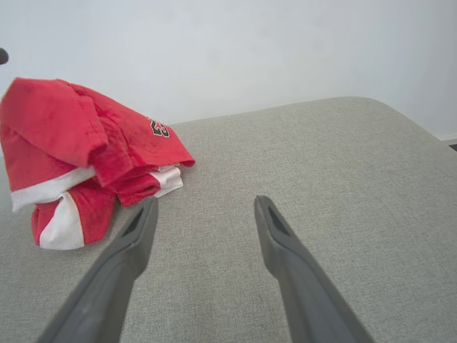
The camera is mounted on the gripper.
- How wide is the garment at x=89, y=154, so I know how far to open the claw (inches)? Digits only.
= 5.4
